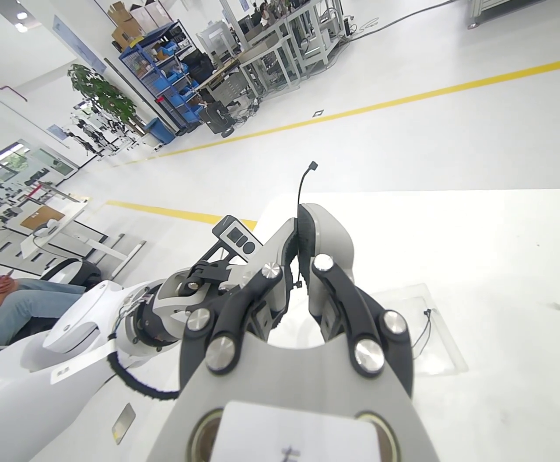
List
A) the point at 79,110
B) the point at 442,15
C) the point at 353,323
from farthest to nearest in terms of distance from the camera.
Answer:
1. the point at 79,110
2. the point at 442,15
3. the point at 353,323

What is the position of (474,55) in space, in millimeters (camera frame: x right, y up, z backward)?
(1643, 1491, -1805)

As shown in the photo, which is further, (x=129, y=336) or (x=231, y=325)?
(x=129, y=336)

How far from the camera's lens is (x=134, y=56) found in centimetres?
370.3

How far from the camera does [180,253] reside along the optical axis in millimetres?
1856

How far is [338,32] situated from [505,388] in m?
4.716

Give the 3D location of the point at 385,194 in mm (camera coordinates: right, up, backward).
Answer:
(197, 47, -433)

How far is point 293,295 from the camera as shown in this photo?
37.1 centimetres

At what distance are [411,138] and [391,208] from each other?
143.0 cm

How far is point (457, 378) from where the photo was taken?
0.223 m

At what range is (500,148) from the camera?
1.157m

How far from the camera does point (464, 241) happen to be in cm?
30.7

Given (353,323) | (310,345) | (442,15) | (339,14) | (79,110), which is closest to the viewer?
(353,323)

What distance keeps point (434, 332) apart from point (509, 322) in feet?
0.269

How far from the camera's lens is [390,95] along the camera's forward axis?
6.521 ft

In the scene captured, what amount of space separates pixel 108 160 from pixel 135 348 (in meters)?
7.174

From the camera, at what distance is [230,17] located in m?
3.314

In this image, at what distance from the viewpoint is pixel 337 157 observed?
69.01 inches

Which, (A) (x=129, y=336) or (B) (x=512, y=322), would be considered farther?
(B) (x=512, y=322)

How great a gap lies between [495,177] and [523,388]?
128.0 centimetres

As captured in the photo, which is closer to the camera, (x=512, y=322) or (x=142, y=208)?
(x=512, y=322)

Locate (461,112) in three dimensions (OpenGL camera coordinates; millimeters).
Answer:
(1233, 777, -1459)

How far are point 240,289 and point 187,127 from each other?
5.613 metres
